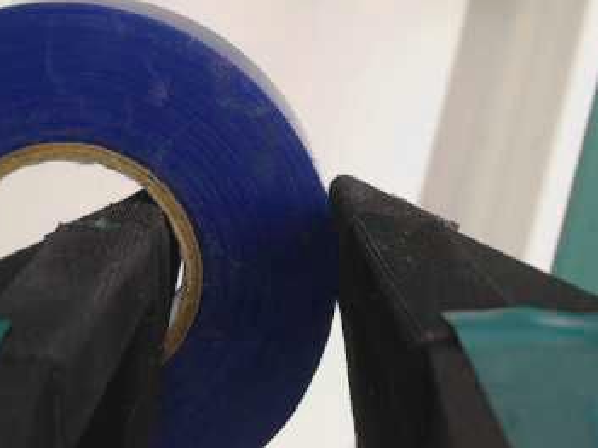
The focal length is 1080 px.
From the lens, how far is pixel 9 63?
0.137m

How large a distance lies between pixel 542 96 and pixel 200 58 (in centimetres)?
24.6

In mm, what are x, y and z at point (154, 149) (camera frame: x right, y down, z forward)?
(-19, -10, 141)

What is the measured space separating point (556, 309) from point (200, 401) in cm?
6.2

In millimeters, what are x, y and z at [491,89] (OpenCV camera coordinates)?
(69, -48, 389)

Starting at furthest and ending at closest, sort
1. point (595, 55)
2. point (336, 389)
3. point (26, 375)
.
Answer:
1. point (336, 389)
2. point (595, 55)
3. point (26, 375)

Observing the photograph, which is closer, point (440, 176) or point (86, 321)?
point (86, 321)

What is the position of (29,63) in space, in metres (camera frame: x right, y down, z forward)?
(-0.035, -0.021, 0.137)

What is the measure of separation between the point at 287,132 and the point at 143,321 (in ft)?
0.101

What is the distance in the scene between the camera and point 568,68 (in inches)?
13.88

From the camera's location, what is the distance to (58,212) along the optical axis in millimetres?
383

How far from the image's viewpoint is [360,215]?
0.141 m

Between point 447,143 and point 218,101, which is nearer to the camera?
point 218,101

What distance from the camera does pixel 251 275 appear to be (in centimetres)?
14.8

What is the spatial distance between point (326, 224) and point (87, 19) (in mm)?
41

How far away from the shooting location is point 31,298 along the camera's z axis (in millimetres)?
105

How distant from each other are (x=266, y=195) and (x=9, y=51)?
0.038 metres

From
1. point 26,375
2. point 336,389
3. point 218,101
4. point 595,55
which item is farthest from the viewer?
point 336,389

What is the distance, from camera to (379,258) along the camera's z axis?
4.91 inches

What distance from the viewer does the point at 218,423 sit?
0.152 metres

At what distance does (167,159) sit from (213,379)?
0.104ft

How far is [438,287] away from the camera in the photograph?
114mm

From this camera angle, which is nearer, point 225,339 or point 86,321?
point 86,321
